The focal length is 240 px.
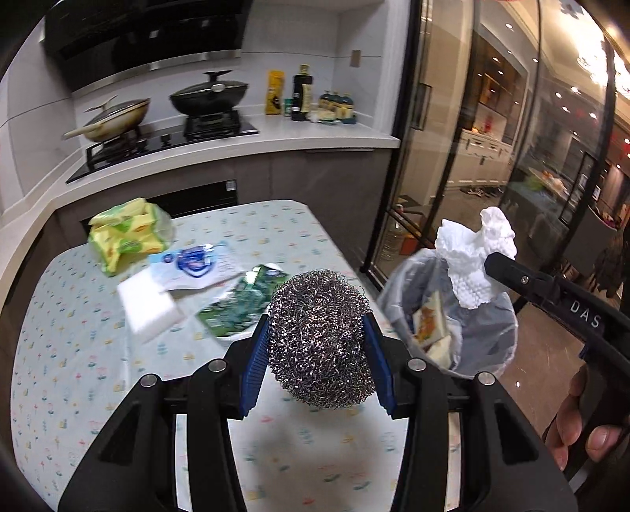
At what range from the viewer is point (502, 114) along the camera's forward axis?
47.4 centimetres

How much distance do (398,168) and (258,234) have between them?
0.793m

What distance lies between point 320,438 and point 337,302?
0.533 feet

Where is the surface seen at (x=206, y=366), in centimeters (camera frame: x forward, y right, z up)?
(7.3, -3.8, -3.9)

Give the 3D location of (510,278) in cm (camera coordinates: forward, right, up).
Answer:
(12.2, 12.8, -1.5)

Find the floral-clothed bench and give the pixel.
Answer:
(79, 355)

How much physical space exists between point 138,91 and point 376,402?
1386mm

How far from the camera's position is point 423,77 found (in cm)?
70.6

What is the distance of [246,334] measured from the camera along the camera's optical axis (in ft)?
0.771

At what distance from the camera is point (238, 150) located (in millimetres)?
652

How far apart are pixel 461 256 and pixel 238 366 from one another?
0.162 metres

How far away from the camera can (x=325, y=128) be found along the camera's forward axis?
0.863 m

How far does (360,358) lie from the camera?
0.113m

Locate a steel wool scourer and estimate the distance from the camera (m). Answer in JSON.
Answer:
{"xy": [319, 339], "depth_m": 0.114}

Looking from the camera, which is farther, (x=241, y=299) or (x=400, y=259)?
(x=400, y=259)

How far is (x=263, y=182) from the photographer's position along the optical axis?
77.2 centimetres

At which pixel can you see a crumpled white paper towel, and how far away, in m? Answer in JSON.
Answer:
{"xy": [473, 260], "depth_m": 0.151}

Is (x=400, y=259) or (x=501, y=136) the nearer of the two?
(x=501, y=136)

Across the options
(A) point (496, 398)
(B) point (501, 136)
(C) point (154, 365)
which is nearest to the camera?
(A) point (496, 398)

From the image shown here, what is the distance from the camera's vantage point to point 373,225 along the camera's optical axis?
1.154 metres

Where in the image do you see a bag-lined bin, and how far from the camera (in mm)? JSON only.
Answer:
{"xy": [492, 347], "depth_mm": 332}
